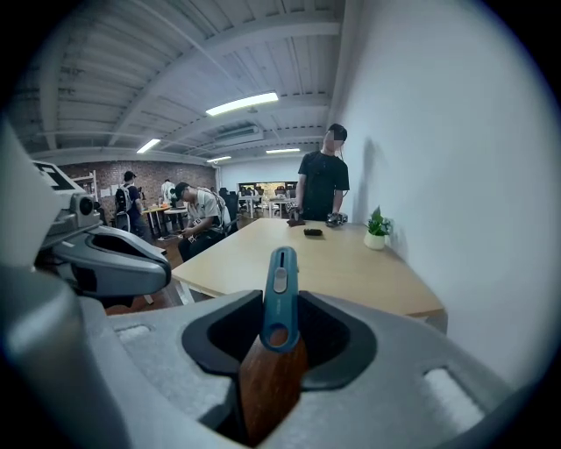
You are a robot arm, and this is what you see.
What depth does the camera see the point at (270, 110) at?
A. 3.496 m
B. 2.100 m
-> B
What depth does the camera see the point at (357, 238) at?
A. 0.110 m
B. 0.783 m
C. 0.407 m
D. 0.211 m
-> B
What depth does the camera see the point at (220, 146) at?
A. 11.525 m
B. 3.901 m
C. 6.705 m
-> B
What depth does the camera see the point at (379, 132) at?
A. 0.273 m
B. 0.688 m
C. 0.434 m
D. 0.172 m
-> B
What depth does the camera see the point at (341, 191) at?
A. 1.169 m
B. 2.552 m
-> A
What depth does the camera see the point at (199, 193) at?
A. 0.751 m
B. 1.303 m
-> B
